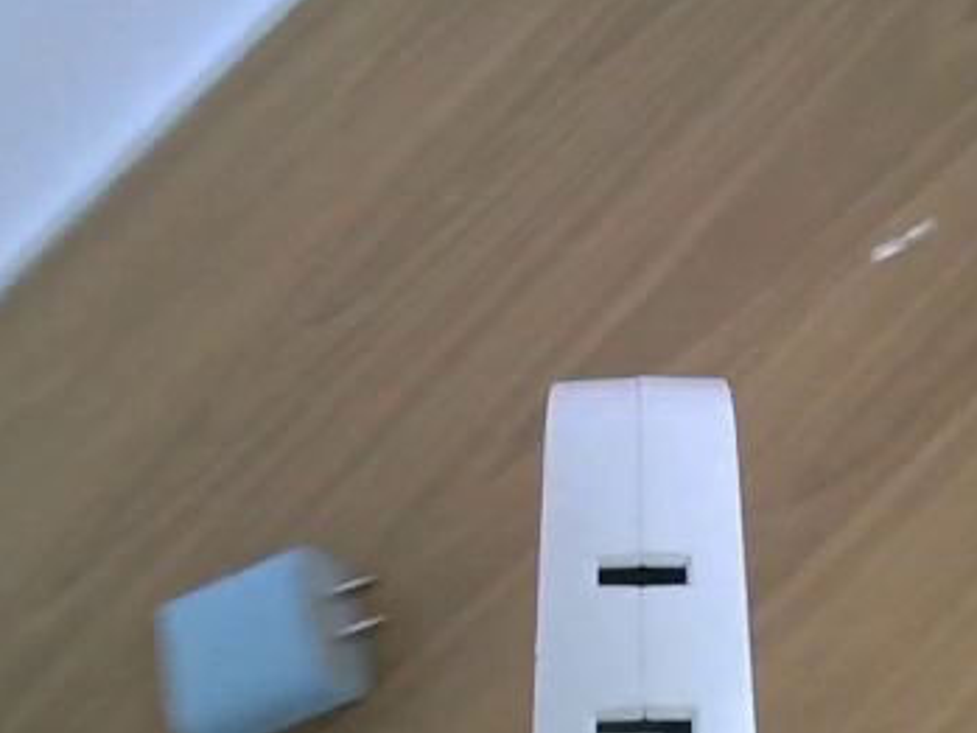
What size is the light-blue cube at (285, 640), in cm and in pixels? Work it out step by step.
Actual size ~ 5.5 cm
Opposite edges: (164, 688), (362, 610)
Apparent size = sqrt((362 - 164)**2 + (688 - 610)**2) = 213 px
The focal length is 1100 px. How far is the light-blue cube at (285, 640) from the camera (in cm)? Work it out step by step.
Depth = focal length * actual size / apparent size = 1100 * 5.5 / 213 = 28.4 cm
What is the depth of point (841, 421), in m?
0.287
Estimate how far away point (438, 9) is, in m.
0.393
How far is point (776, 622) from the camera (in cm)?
27.2
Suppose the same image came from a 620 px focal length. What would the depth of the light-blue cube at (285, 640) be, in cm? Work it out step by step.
Depth = focal length * actual size / apparent size = 620 * 5.5 / 213 = 16.0 cm
